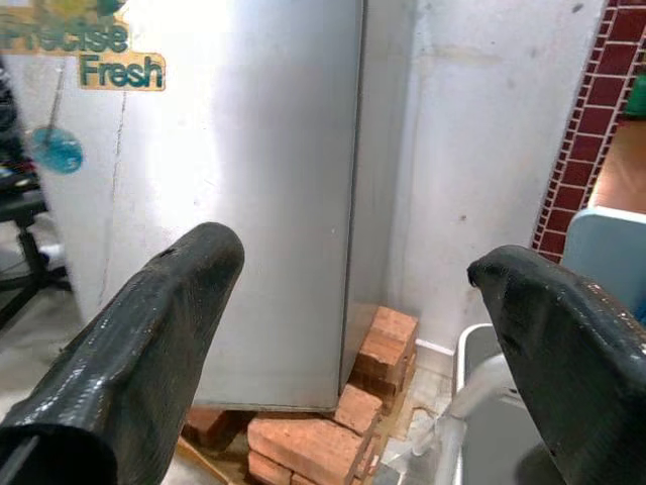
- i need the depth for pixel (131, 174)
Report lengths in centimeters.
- Approx. 57.2 cm
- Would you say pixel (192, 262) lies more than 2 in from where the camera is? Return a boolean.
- True
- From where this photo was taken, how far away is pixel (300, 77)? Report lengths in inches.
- Approx. 20.2 in
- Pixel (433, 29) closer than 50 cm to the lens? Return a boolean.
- False
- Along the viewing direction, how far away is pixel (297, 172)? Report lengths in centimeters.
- Approx. 57.1 cm
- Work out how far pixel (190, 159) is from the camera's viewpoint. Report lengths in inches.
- Approx. 21.9 in
